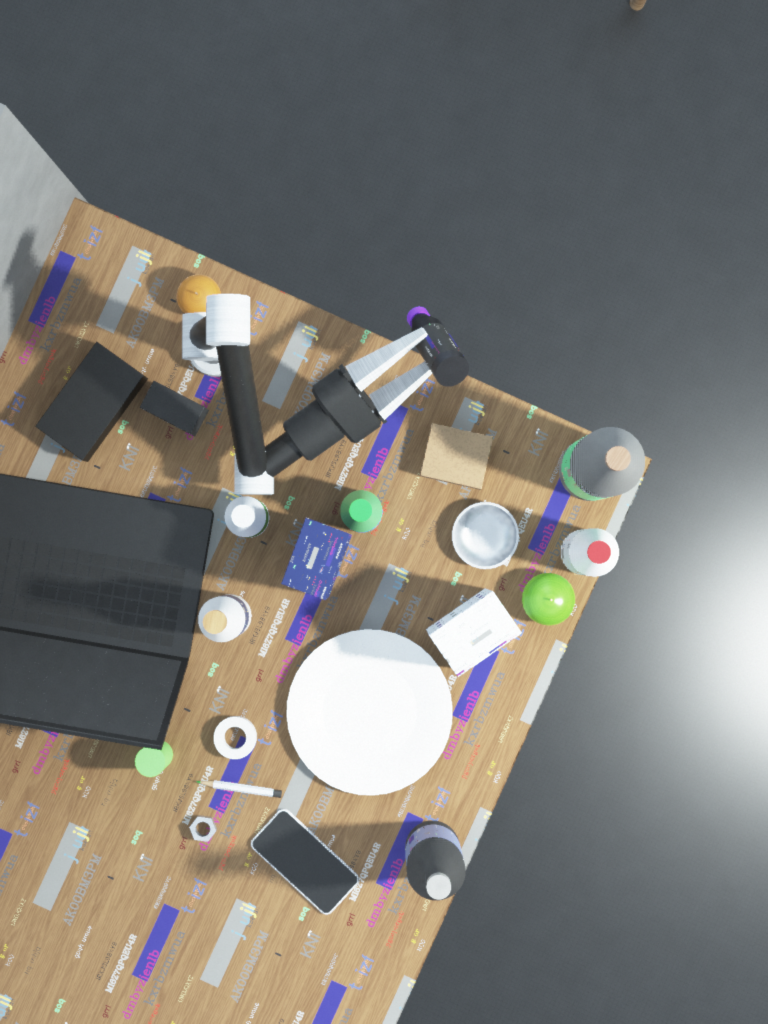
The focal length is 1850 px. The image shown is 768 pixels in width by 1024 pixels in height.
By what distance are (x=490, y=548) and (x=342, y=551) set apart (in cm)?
26.2

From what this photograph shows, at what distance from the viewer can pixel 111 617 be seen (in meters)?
2.556

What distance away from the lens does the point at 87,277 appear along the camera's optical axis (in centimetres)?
257.9

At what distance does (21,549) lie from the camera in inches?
100.71

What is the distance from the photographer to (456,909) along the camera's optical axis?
135.87 inches

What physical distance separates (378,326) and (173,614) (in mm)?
1079

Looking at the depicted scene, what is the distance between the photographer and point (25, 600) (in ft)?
8.388

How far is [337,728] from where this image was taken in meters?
2.562

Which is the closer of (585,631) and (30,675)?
(30,675)

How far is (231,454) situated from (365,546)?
0.744 feet

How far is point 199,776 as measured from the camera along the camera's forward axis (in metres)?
2.564

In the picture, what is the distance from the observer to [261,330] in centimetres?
257.8

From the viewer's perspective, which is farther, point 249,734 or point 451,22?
point 451,22

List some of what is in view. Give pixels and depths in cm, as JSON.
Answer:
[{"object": "nut", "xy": [197, 833], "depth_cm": 255.2}, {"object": "bottle", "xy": [224, 617], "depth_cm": 233.8}]

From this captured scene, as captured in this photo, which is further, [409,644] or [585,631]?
[585,631]

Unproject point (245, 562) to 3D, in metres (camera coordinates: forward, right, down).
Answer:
(2.571, -0.193, 0.070)

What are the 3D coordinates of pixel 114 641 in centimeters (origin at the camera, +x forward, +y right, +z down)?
(255.6, -37.3, 17.9)

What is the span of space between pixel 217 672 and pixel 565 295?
124.6 cm
